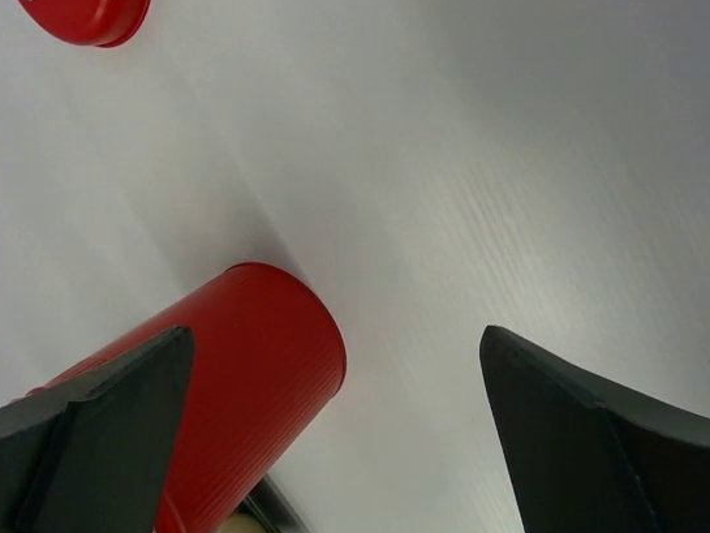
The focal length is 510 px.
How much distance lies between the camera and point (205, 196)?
0.995 ft

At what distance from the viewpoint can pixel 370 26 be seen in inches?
8.25

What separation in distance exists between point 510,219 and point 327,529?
11.90 inches

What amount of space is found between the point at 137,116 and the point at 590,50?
248mm

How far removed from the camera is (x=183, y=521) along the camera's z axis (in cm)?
20.4

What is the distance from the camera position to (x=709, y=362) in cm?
19.9

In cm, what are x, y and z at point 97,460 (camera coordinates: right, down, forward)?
(-4.7, 3.5, 9.0)

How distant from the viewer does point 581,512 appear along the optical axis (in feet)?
0.293

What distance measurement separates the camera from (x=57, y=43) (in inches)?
12.33

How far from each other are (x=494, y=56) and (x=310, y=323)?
0.160 m

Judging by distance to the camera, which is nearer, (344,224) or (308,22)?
(308,22)

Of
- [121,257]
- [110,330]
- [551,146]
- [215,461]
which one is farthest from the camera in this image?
[110,330]

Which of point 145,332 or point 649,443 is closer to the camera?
point 649,443

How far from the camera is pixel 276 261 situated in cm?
29.6

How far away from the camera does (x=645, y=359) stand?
211 millimetres

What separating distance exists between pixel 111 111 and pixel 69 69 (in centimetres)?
4.1

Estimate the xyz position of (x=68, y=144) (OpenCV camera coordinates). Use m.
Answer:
(-0.202, -0.086, 0.352)

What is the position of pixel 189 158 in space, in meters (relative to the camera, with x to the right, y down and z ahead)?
(-0.097, -0.063, 0.296)

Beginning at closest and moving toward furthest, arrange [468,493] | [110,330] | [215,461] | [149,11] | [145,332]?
[215,461] < [145,332] < [149,11] < [468,493] < [110,330]

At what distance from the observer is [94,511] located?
8.9 centimetres

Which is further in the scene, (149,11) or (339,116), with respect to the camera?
(149,11)

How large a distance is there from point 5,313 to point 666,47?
629mm

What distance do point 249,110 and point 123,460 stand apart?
19.9 centimetres
